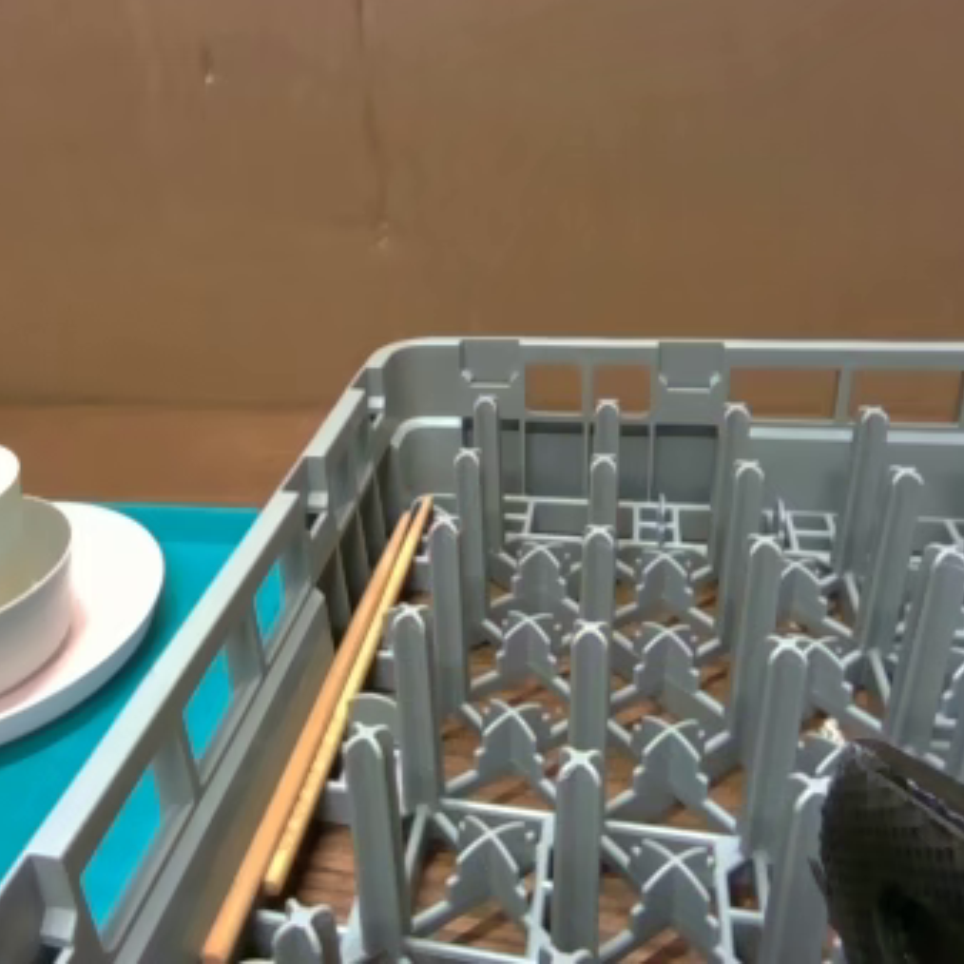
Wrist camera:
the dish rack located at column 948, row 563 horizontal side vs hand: right
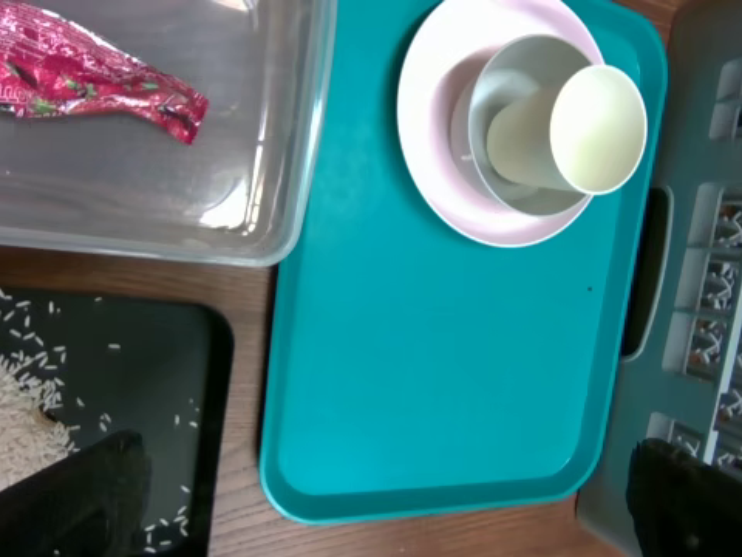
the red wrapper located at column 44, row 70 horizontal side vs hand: left
